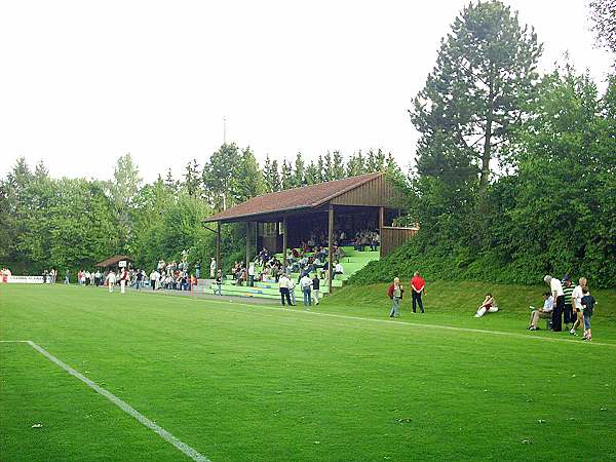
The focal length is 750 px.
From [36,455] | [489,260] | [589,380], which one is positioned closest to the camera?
[36,455]

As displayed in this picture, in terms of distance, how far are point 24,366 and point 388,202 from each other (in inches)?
1331

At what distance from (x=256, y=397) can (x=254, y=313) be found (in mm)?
17570

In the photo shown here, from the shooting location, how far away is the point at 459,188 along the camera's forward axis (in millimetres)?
38938

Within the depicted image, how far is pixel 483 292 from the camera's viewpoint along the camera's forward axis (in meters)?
31.4

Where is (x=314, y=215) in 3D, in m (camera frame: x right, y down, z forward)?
(0.48, -1.14, 53.62)

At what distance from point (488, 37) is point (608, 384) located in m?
32.1

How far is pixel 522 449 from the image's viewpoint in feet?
22.2

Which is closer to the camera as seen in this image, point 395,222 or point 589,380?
point 589,380

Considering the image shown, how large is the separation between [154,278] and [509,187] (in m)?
32.7

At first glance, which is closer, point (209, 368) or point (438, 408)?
point (438, 408)

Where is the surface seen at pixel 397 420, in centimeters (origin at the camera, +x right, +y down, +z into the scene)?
(95, 201, 796)

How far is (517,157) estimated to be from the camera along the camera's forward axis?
31.6m

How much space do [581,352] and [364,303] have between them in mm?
20862

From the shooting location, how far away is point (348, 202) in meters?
43.0

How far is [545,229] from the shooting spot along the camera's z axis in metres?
30.4

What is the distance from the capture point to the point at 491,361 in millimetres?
13039

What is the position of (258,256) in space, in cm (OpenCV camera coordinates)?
(-372, 188, 5612)

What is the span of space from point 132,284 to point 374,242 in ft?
104

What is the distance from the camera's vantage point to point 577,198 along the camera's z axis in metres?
27.2

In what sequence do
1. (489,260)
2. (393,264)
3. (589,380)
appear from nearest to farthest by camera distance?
(589,380) < (489,260) < (393,264)

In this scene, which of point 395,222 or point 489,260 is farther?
point 395,222

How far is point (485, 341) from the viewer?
56.1 ft
